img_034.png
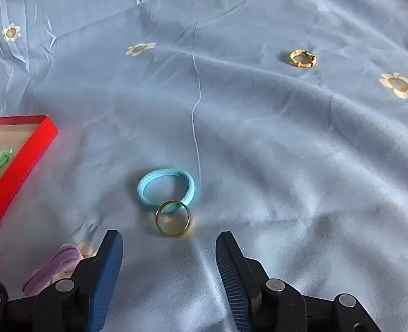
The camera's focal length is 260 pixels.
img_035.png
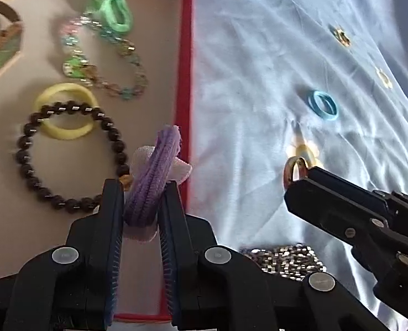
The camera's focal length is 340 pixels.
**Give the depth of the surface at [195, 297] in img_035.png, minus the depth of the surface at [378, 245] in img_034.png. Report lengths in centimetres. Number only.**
-3.9

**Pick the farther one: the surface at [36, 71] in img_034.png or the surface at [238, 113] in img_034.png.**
surface at [36, 71] in img_034.png

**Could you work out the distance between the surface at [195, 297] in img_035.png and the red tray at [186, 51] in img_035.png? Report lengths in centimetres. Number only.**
20.1

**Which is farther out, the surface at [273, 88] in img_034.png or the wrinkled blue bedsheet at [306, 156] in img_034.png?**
surface at [273, 88] in img_034.png

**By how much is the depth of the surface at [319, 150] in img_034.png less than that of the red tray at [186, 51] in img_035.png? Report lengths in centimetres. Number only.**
8.1

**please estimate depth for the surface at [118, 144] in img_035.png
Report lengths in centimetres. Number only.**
19.1

